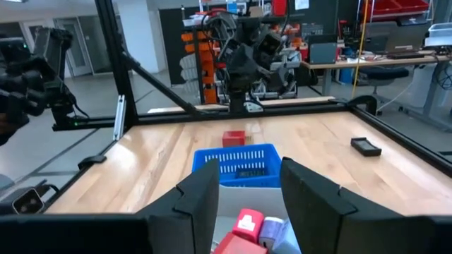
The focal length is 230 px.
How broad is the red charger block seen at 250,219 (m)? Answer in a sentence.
The span of the red charger block seen at 250,219 from edge to edge is 0.032 meters.

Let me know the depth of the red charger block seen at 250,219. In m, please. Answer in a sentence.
From where the picture was taken, the red charger block seen at 250,219 is about 0.299 meters away.

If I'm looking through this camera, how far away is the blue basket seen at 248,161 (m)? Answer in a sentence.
The blue basket seen at 248,161 lies at roughly 0.443 meters from the camera.

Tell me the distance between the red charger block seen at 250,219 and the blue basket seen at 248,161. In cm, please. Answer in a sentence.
A string stretched from the red charger block seen at 250,219 to the blue basket seen at 248,161 would measure 15.4 centimeters.

